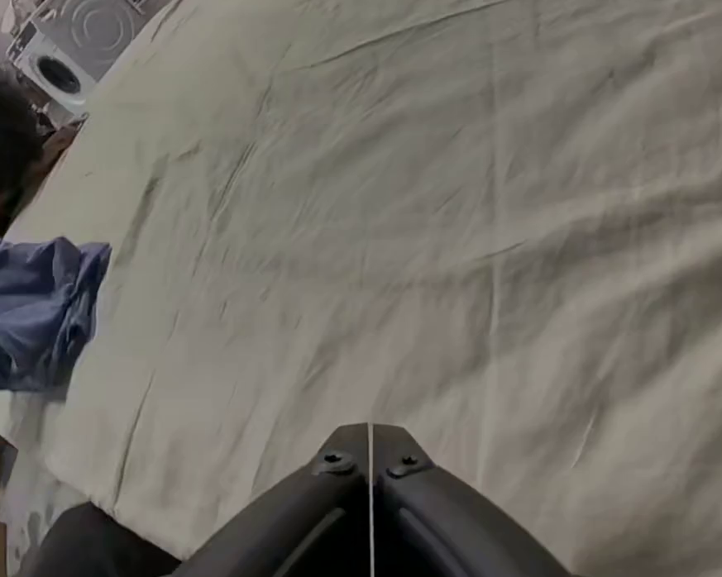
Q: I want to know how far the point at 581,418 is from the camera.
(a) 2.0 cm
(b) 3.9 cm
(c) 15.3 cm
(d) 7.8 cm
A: c
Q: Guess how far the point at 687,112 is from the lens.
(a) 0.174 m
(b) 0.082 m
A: a
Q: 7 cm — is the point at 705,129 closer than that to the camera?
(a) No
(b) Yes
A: a
